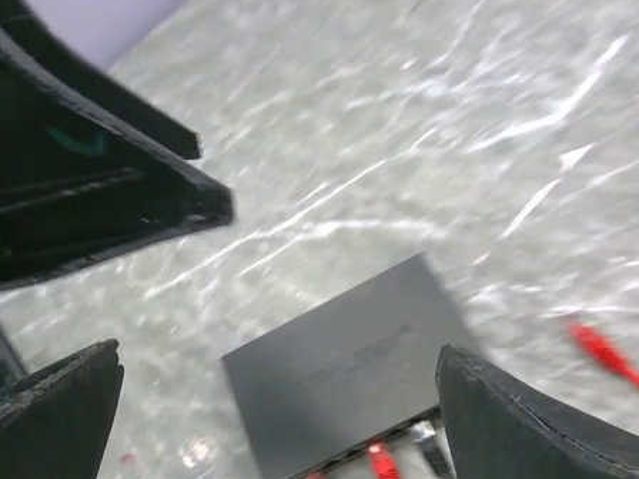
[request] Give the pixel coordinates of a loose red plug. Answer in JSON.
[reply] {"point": [592, 341]}
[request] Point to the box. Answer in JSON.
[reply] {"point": [350, 355]}
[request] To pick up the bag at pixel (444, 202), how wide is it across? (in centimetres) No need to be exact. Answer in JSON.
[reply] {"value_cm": null}
